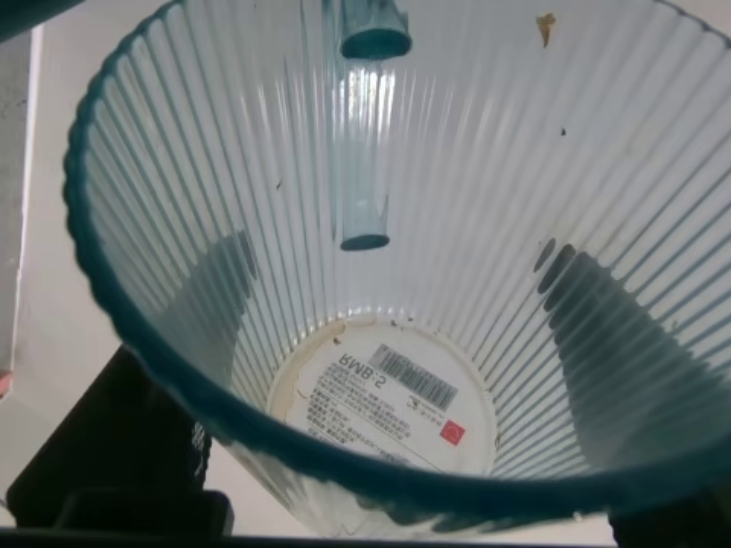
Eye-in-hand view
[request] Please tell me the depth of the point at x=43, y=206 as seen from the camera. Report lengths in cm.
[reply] 40.1 cm.
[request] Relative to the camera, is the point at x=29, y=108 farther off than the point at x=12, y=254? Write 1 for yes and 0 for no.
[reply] 0
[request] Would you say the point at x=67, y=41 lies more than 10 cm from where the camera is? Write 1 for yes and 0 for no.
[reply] 1
